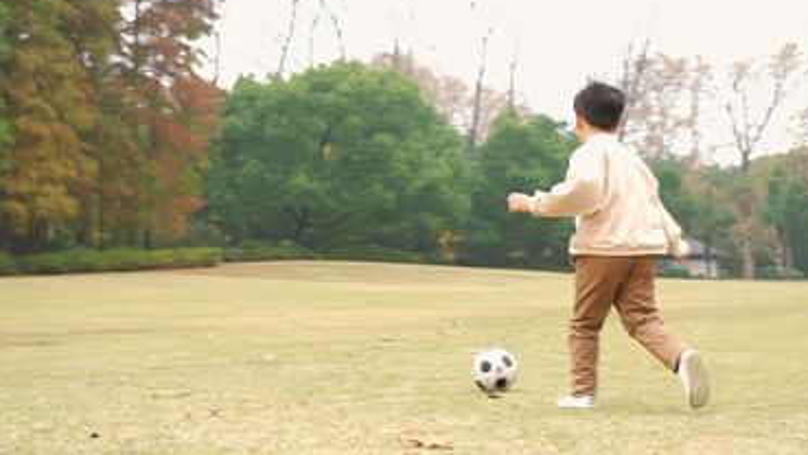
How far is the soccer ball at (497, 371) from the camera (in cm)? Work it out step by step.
Edges: (495, 348), (495, 395)
Real size ≈ 29.6 cm
Apparent size = 395 - 348 = 47 px
Focal length ≈ 1000 px
Distance from the camera = focal length * real size / apparent size = 1000 * 29.6 / 47 = 629.8 cm
